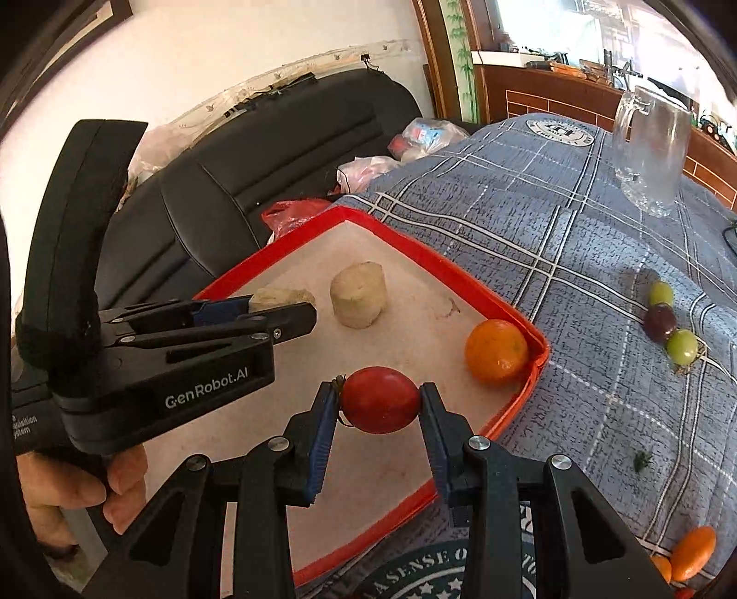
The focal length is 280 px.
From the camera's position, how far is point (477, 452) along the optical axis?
2.67 inches

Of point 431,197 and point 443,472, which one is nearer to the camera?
point 443,472

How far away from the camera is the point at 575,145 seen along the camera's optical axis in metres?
0.30

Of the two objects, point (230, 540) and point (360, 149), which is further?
point (360, 149)

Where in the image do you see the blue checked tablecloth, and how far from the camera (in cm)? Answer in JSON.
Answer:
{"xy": [530, 208], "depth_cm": 19.6}

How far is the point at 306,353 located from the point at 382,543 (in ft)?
0.41

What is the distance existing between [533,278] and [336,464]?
0.18m

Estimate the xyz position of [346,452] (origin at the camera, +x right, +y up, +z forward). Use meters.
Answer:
(-0.016, -0.072, 0.138)

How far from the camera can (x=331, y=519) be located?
117mm

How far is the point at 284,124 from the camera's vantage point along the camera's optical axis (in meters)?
0.75

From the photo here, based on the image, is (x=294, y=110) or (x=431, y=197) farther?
(x=294, y=110)

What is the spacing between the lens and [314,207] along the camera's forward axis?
66.8 cm

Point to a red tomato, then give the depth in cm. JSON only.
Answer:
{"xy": [380, 400], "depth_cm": 10.2}

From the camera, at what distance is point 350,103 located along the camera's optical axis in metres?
0.83

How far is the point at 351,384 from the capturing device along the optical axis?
10.7 cm

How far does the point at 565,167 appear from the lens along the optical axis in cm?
26.9

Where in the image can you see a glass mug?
(652, 148)

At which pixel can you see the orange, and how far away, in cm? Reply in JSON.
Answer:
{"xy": [496, 353], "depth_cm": 12.9}

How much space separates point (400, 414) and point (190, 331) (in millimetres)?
88

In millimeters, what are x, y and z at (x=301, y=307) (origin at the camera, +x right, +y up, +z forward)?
(-42, 5, 155)

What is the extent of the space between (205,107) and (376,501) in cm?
119.0
